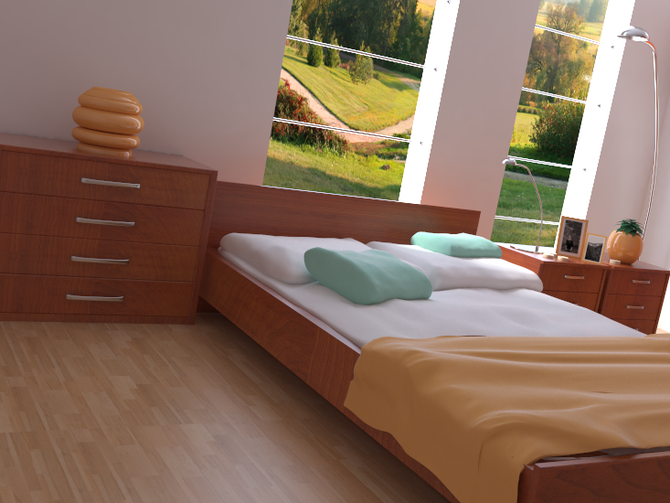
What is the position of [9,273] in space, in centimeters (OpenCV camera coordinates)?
(-114, 8, 282)

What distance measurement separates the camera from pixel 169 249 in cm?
309

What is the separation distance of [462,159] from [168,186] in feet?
5.73

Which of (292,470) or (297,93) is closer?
(292,470)

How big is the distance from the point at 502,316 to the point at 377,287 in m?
0.51

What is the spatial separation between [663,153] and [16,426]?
4059 mm

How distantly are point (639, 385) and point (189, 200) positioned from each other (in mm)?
1709

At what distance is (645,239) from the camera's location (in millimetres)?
4927

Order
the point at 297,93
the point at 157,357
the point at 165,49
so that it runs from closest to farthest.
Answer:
1. the point at 157,357
2. the point at 165,49
3. the point at 297,93

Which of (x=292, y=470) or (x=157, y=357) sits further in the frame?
(x=157, y=357)

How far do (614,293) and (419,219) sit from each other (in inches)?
40.5

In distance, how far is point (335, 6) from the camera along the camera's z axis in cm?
589

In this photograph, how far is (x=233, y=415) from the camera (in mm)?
2397

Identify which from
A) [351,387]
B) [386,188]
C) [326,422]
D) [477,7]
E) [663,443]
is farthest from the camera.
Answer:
[386,188]

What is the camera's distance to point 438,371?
2066 millimetres

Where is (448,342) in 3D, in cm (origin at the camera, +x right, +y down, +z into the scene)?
(33, 26, 235)

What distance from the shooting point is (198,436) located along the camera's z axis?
221 cm

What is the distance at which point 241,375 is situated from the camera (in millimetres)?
2746

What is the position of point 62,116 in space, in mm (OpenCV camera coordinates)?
(-1074, -532, 3166)

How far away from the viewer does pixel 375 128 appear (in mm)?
6214

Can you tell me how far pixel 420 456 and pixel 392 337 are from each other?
0.42 m

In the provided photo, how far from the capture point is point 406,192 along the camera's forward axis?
423 cm

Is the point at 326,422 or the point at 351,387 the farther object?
the point at 326,422
